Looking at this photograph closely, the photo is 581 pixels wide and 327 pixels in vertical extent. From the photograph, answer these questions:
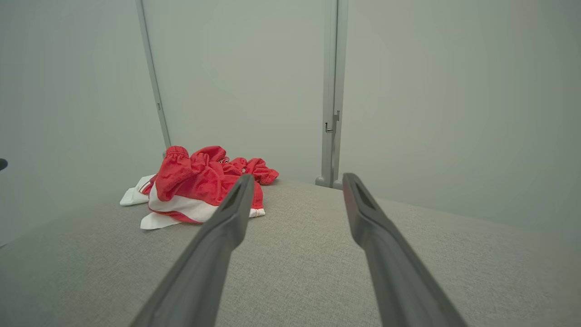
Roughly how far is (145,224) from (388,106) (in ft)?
2.143

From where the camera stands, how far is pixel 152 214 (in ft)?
1.277

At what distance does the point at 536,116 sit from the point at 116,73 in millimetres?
1491

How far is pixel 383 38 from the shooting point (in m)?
0.604

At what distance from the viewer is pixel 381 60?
0.622 meters

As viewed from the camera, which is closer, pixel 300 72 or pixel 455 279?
pixel 455 279

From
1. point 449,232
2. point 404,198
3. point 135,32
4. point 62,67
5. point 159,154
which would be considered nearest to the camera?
point 449,232

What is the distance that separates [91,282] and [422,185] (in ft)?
2.523

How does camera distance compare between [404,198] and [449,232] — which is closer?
[449,232]

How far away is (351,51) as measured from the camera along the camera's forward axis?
65.4 cm

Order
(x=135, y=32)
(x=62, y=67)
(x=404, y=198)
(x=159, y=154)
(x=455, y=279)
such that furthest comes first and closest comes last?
(x=159, y=154) → (x=135, y=32) → (x=62, y=67) → (x=404, y=198) → (x=455, y=279)

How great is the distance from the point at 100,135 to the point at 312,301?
1.219 metres

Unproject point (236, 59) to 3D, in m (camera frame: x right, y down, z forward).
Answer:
(-0.207, -0.398, 0.854)

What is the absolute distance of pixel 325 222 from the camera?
1.235 feet

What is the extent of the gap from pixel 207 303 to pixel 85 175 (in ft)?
4.371

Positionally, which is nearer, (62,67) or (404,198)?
(404,198)

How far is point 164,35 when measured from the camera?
99.5cm

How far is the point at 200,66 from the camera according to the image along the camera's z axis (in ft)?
3.113

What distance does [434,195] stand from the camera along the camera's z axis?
2.166 feet

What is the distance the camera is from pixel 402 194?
0.705 meters

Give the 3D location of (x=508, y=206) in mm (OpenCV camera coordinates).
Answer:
(576, 115, 573)

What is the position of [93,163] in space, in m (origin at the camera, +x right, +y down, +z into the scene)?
(-0.918, 0.002, 1.021)

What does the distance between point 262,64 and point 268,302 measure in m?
0.763
